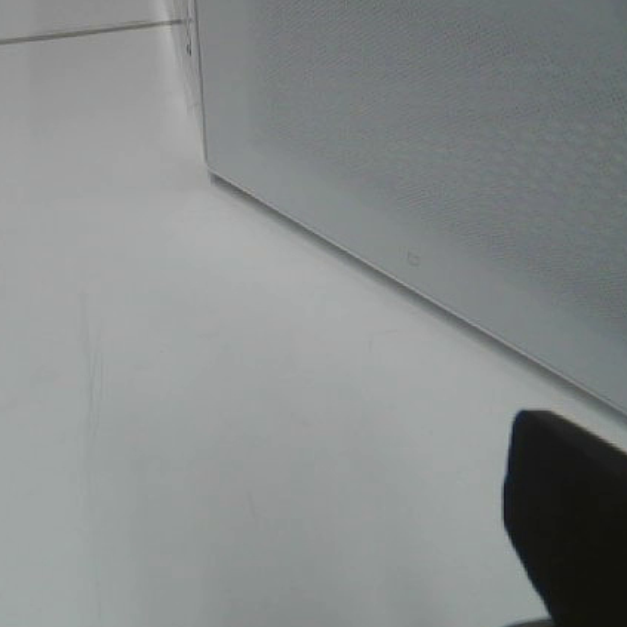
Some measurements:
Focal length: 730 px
Input: Would the gripper still be short of the microwave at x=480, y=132 after advancing 20 cm in the direction it points?
Output: yes
Input: Tell me whether the microwave is above or below the gripper axis in the wrist view, and how far.
Output: up 2.3 cm
Input: Work out how far left or right the microwave is from the claw.
Output: right 12.5 cm
